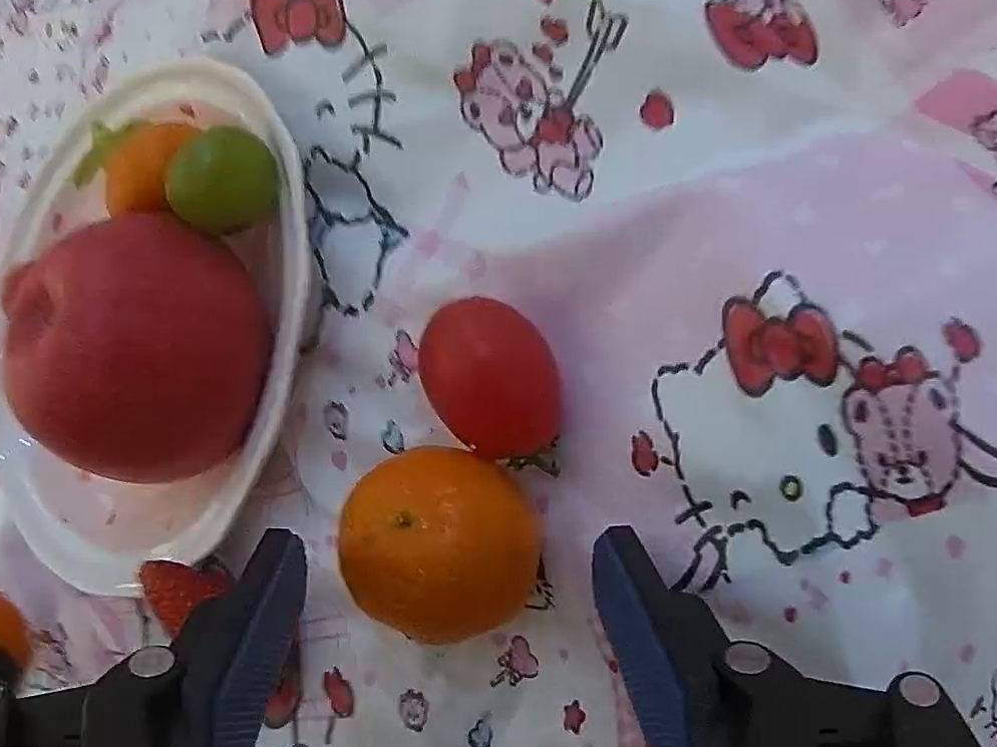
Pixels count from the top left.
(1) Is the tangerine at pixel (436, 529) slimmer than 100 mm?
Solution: Yes
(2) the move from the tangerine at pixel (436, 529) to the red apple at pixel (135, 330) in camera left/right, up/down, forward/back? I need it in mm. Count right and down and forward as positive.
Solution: (-76, -42, 22)
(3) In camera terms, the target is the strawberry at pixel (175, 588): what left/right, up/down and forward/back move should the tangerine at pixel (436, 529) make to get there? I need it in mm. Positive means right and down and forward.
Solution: (-72, 27, 32)
